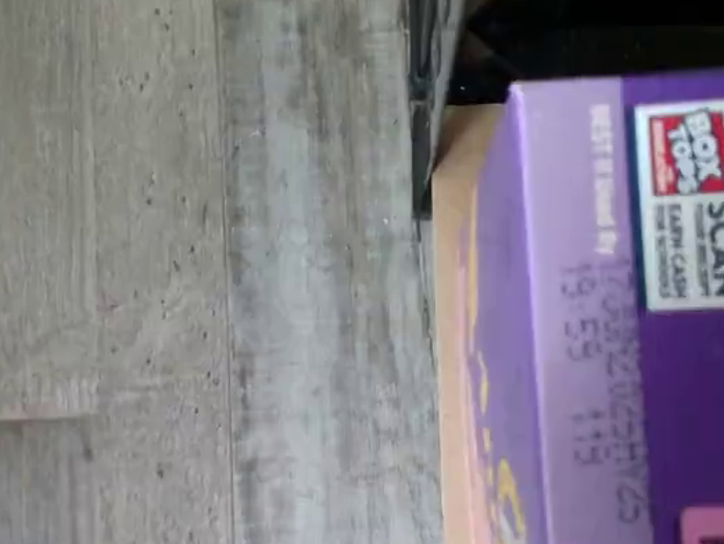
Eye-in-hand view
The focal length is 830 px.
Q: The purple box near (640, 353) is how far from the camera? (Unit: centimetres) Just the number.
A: 10
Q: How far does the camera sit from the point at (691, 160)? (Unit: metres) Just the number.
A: 0.10
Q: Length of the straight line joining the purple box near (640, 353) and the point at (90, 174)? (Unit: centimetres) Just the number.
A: 33
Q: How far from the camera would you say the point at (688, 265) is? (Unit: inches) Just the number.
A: 4
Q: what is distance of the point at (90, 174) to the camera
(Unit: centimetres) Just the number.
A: 38
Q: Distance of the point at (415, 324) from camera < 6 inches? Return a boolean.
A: False
